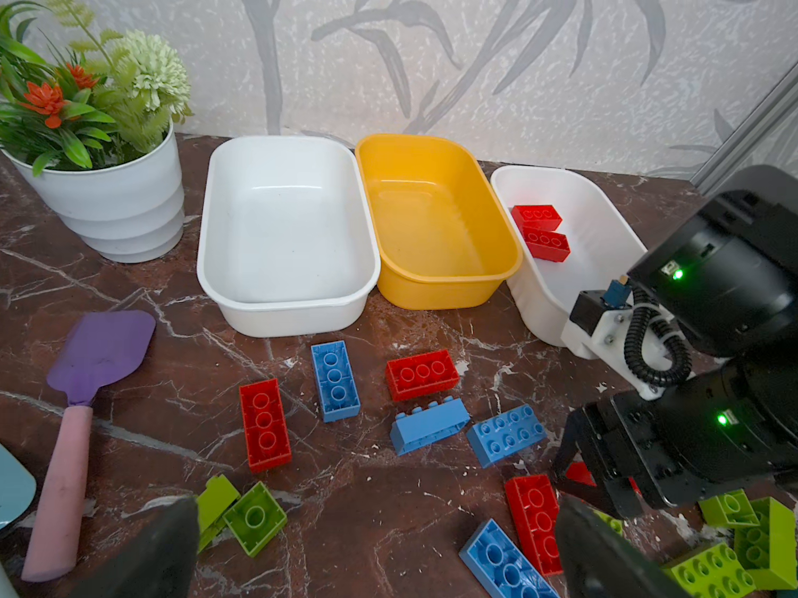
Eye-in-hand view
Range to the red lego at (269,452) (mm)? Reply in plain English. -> From the lens, the red lego at (269,452) is about 283 mm away.
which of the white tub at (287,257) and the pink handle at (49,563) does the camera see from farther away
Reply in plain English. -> When the white tub at (287,257) and the pink handle at (49,563) are compared by camera distance, the farther is the white tub.
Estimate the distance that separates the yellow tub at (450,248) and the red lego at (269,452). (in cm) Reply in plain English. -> In the real scene, the yellow tub at (450,248) and the red lego at (269,452) are separated by 31.5 cm, point to point.
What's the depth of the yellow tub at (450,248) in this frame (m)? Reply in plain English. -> The yellow tub at (450,248) appears at a camera distance of 0.466 m.
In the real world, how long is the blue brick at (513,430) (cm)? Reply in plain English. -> The object referred to as the blue brick at (513,430) is roughly 6.6 cm long.
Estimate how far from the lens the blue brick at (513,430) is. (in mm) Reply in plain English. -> The blue brick at (513,430) sits 322 mm from the camera.
